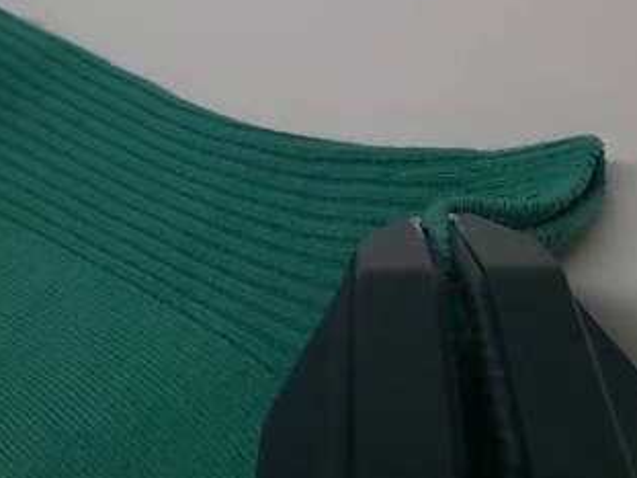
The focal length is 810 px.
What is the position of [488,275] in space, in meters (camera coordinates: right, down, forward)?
(0.016, 0.003, 0.073)

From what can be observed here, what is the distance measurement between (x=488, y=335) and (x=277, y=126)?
76 millimetres

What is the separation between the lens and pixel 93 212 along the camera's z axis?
0.140m

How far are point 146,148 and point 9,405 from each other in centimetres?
4.7

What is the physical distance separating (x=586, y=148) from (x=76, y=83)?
0.324ft

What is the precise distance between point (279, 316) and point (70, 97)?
7.0cm

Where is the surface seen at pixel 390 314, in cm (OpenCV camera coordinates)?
(0.6, 0.6, 7.0)

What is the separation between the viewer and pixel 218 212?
128 millimetres

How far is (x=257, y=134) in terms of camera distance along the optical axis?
0.444ft

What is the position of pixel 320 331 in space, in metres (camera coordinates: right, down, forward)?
(0.000, 0.008, 0.075)

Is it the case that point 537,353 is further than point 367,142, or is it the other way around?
point 367,142

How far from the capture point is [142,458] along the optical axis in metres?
0.112

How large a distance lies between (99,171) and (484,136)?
68 millimetres

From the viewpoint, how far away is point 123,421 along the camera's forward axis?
11.6cm

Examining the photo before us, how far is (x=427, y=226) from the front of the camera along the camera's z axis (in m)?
0.090

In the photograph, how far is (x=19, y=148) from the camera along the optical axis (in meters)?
0.155

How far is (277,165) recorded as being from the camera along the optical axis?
129 millimetres

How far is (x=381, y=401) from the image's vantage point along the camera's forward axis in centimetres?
6.3

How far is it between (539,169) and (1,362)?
0.086 metres

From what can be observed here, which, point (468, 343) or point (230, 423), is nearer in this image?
point (468, 343)

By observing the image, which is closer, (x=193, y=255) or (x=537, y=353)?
(x=537, y=353)
